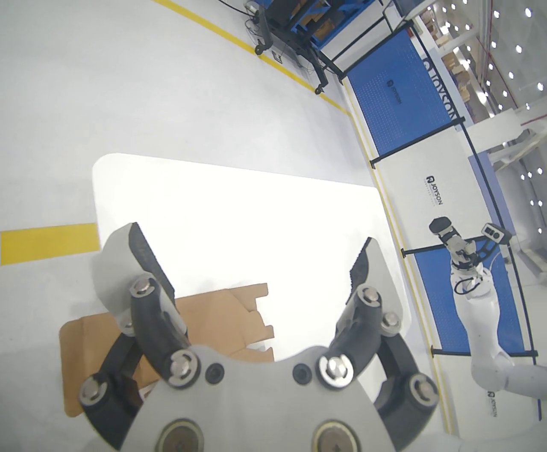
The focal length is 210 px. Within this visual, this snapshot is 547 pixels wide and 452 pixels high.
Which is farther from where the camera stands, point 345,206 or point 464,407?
point 464,407

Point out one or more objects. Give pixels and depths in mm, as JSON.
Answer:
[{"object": "carton", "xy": [213, 317], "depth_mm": 236}]

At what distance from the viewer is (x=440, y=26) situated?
2539 mm

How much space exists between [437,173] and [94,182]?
3450 mm

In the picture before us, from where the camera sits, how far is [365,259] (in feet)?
0.349

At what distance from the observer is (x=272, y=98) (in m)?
1.706

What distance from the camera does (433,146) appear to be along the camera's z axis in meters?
2.538

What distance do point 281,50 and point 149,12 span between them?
148.9cm

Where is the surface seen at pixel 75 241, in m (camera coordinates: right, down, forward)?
(-0.616, 0.038, 0.649)

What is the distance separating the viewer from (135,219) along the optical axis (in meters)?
0.223

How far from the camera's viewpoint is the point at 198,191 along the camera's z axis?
28.9 centimetres

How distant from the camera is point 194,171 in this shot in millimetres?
293

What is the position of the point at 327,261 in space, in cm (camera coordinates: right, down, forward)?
(15.8, 7.6, 48.3)

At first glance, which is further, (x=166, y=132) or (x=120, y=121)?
(x=166, y=132)

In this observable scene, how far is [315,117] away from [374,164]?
1515 mm

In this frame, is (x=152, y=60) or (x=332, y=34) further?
(x=332, y=34)

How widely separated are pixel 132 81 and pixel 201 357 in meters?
1.281

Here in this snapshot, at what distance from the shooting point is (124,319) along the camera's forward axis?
0.081 m
